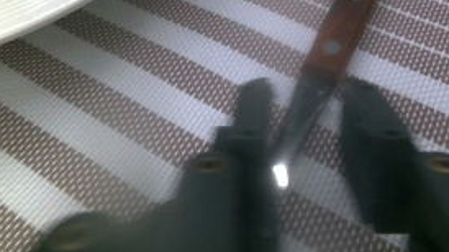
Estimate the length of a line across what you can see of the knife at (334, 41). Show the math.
Real span ≈ 1.4 cm
Edge pixels: (318, 34), (354, 51)
Span in the image = √((354 - 318)² + (51 - 34)²) = 40 px
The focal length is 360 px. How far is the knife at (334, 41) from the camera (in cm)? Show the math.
Distance from the camera = focal length × real span / span in the image = 360 × 1.4 / 40 = 12.6 cm
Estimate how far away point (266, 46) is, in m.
0.129
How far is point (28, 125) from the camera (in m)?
0.116
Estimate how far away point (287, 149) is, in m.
0.106
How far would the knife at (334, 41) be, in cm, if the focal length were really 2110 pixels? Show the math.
Distance from the camera = focal length × real span / span in the image = 2110 × 1.4 / 40 = 73.8 cm
